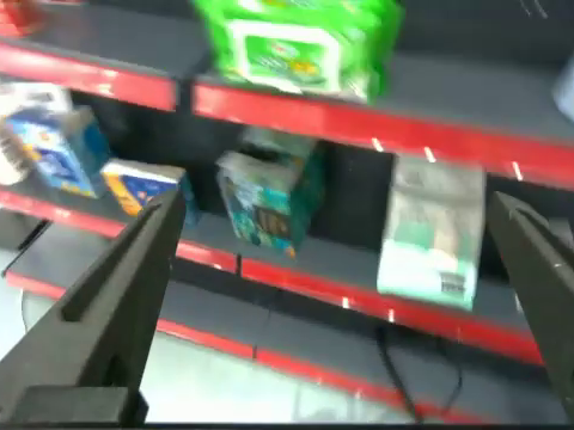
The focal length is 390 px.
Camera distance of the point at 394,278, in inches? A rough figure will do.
27 in
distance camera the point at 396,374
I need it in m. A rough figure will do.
0.96 m
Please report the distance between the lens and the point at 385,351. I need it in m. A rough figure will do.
0.99 m
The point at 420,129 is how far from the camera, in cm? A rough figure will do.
43 cm
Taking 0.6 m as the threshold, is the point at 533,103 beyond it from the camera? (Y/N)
N
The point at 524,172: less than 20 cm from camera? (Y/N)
N
